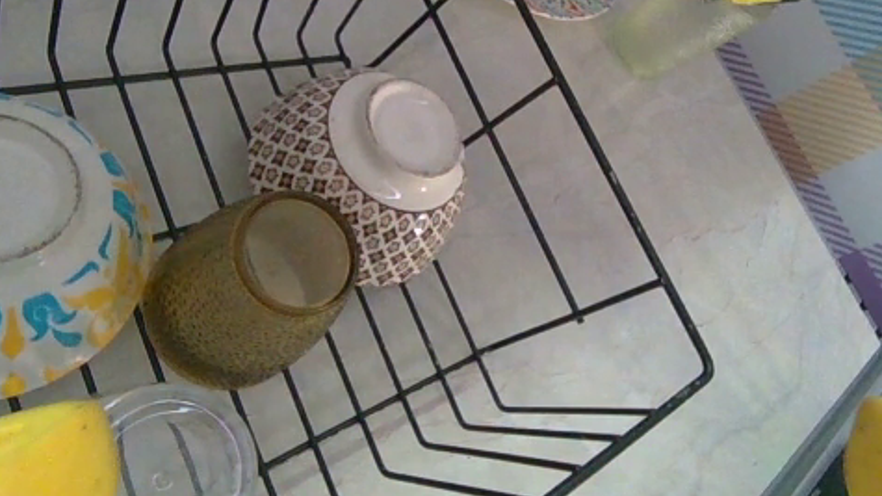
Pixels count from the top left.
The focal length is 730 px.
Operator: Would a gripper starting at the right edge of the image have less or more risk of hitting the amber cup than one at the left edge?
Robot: less
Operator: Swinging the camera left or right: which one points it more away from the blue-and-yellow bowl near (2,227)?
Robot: right
